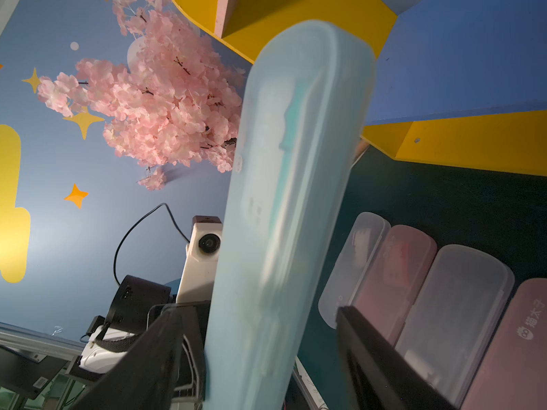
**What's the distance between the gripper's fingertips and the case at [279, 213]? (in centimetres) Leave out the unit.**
4.5

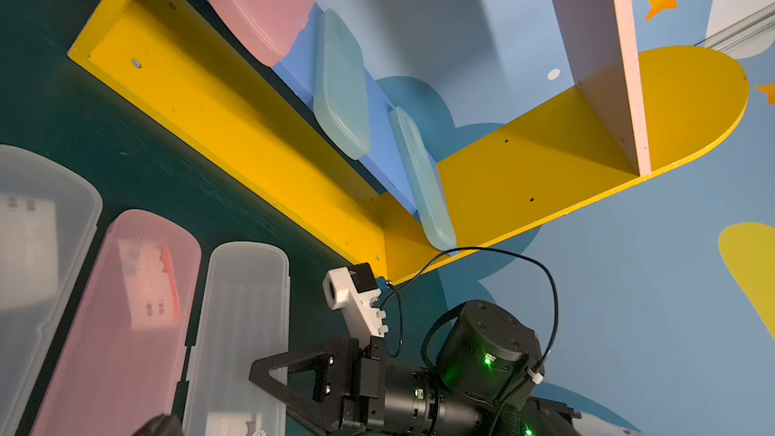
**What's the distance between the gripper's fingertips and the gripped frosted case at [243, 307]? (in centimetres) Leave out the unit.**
27.6

